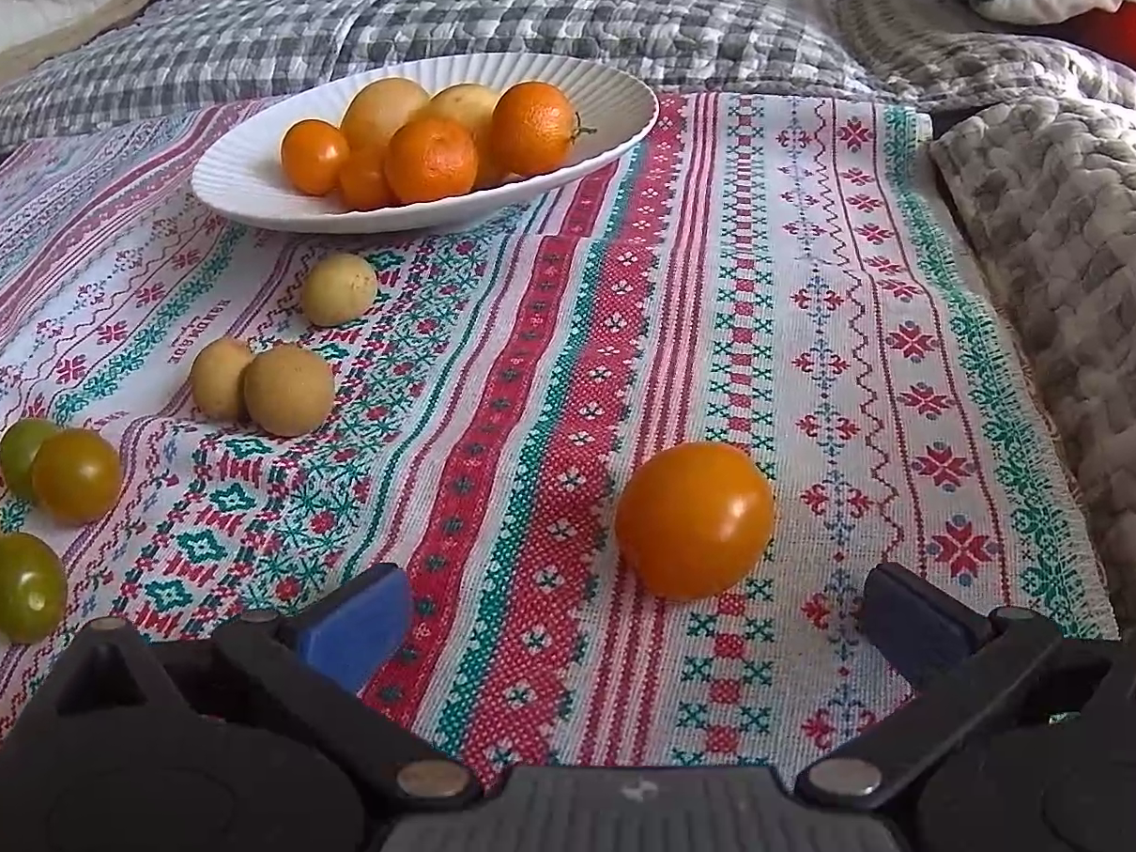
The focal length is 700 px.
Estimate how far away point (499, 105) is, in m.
0.251
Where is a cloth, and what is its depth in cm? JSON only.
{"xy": [765, 280], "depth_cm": 23.7}
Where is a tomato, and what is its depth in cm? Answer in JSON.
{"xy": [692, 526], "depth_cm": 14.1}
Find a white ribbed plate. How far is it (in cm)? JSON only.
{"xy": [238, 178], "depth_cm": 26.1}
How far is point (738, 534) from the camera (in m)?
0.140
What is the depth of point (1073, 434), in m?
0.199
